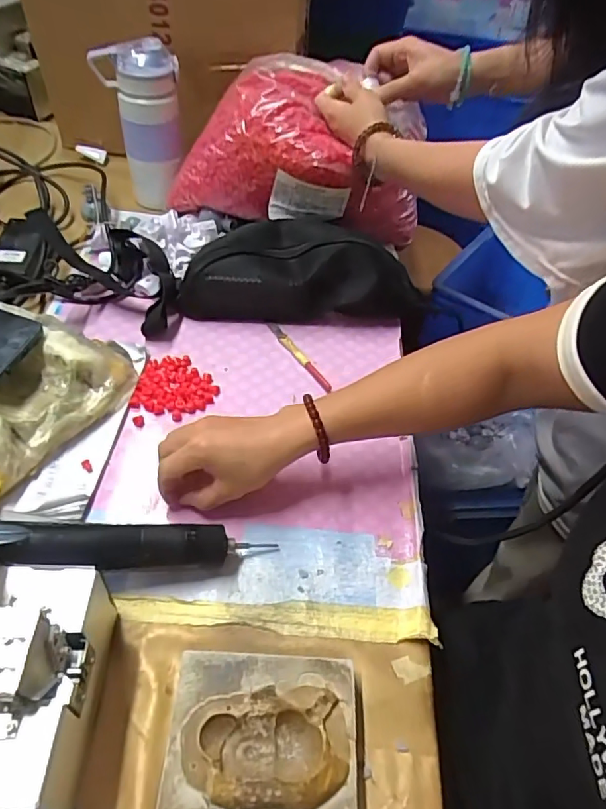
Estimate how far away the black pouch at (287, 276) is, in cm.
63.2
